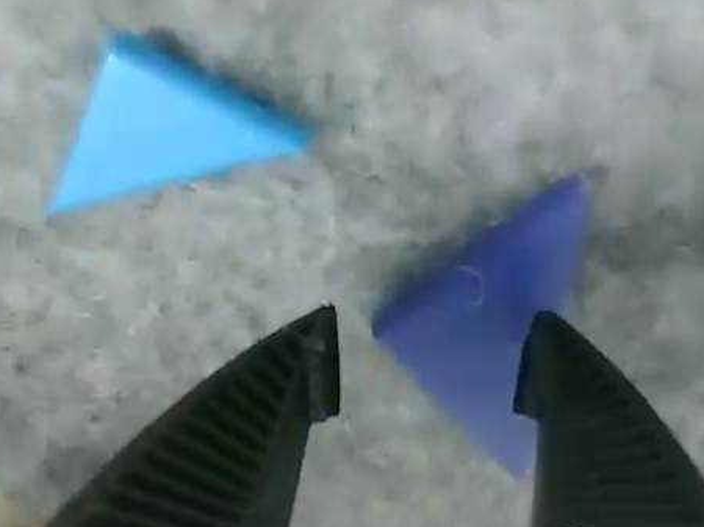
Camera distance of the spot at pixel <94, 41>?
4.6 in.
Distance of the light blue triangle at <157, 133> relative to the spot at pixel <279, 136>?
0.8 in.
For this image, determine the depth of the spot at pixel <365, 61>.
4.6 in.
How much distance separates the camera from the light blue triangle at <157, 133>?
4.5 in.
